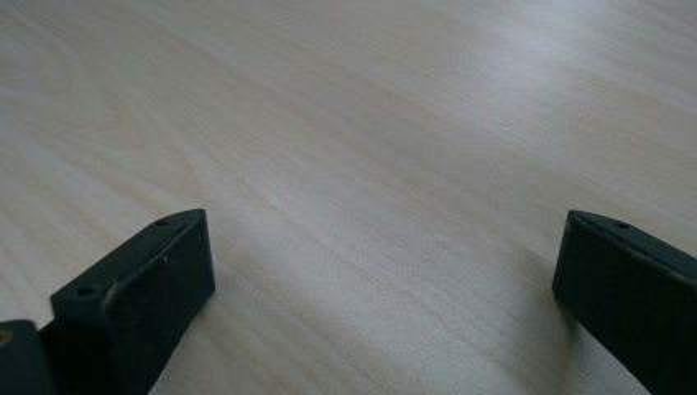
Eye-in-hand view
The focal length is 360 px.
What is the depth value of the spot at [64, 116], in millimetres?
127 millimetres
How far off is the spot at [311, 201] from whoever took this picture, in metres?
0.109 metres
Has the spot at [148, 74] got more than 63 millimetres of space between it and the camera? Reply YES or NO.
YES
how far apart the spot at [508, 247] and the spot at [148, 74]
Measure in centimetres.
14.2 centimetres
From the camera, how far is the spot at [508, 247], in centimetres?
10.2 centimetres
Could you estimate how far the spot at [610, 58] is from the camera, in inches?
5.6 inches
